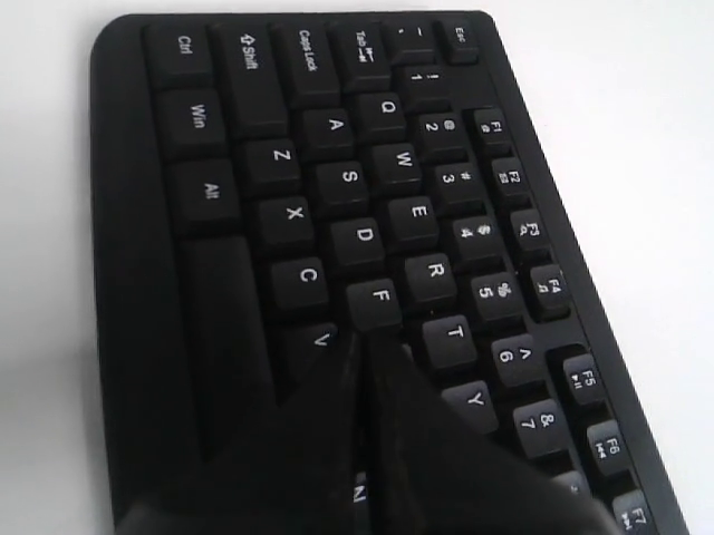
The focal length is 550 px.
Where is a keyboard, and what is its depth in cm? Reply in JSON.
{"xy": [308, 177], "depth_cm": 16.5}
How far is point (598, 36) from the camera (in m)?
0.26
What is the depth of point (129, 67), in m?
0.17
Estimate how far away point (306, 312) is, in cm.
14.9
